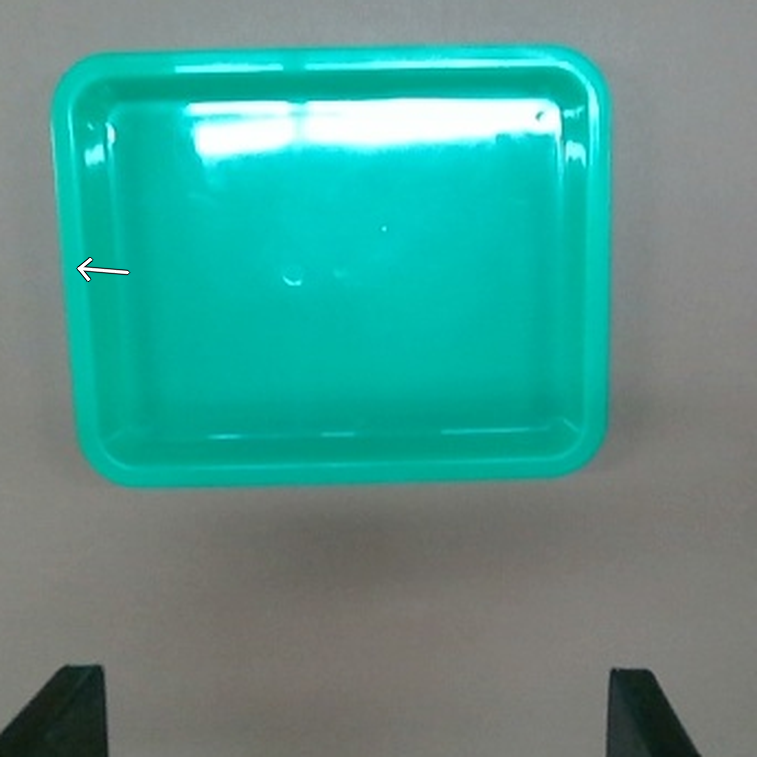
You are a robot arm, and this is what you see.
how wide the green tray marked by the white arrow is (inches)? The width of the green tray marked by the white arrow is 13.0in.
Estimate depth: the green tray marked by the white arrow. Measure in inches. Relative to the camera, the green tray marked by the white arrow sits at a depth of 20.1in.
